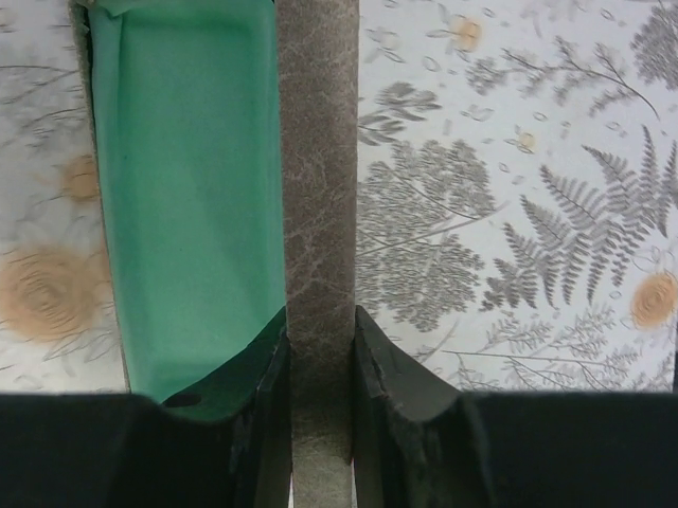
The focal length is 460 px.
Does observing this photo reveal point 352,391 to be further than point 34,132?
No

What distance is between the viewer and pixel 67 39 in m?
0.176

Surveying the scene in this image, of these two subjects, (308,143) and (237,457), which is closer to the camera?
(237,457)

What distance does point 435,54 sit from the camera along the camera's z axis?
0.224 meters

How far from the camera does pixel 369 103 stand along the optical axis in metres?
0.220

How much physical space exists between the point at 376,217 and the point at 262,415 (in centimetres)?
16.7

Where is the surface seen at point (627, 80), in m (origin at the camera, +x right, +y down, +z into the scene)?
(0.163, -0.098, 0.263)

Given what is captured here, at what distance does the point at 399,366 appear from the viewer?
3.70 inches

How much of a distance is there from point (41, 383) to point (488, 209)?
243 mm

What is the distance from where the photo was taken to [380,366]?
0.094 meters

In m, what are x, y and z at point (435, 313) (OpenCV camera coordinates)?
(0.055, 0.034, 0.264)

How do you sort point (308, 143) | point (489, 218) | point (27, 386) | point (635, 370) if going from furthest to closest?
1. point (635, 370)
2. point (489, 218)
3. point (27, 386)
4. point (308, 143)

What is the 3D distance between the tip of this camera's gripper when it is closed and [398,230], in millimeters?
106

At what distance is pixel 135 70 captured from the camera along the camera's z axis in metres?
0.156

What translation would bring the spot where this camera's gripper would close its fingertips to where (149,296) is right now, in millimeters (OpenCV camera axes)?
(-68, -3, 25)

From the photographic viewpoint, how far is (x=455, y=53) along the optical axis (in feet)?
0.745

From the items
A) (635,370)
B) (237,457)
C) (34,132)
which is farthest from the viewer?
(635,370)

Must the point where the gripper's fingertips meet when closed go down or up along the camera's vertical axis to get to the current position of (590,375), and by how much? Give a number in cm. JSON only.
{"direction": "down", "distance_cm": 6.3}

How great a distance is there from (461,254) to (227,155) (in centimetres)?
14.7

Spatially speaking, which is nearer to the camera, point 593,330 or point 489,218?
point 489,218

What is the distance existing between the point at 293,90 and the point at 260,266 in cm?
10.8

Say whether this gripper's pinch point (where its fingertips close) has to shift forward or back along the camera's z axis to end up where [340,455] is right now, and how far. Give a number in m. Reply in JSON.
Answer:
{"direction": "back", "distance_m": 0.041}

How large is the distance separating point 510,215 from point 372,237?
0.275ft

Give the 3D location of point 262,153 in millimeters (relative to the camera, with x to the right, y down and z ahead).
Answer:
(-29, -38, 173)

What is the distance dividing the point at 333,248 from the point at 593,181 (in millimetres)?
237

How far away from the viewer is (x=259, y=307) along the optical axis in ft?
0.622

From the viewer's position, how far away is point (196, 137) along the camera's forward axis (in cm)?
16.4
